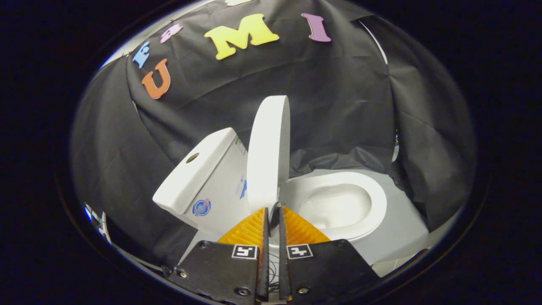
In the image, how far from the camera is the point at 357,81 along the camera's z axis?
0.670m

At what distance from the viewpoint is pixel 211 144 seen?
0.381 meters

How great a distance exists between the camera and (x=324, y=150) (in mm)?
1065

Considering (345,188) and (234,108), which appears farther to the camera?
(234,108)

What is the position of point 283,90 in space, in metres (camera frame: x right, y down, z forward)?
(0.056, -0.473, 0.797)

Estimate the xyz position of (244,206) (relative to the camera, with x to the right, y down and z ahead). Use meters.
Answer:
(-0.096, 0.190, 0.403)

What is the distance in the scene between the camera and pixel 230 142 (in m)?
0.432

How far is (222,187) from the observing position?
0.343 meters

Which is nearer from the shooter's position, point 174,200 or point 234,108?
point 174,200

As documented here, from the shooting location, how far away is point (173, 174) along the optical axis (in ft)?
1.061

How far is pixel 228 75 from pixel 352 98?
2.824ft

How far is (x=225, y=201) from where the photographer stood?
1.102 feet

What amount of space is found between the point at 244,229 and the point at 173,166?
55.78 inches

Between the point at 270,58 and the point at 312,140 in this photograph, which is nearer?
the point at 270,58

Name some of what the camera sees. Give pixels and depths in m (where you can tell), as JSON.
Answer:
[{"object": "white plastic toilet lid", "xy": [268, 152]}, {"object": "white ceramic cistern", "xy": [199, 178], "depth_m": 0.281}]

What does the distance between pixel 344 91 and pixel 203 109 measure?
1.021 m

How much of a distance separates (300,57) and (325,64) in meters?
0.171

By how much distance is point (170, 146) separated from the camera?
1.010 meters
